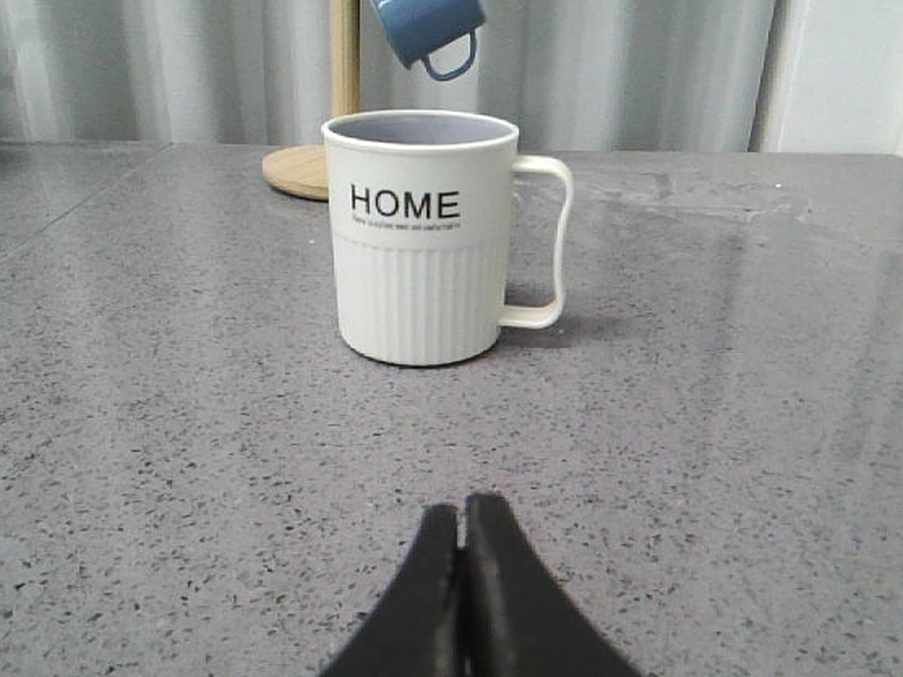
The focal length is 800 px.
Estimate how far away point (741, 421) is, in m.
0.317
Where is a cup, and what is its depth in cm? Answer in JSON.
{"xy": [419, 180], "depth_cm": 30.9}
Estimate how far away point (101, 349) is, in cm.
35.9
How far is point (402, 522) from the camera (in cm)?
25.5
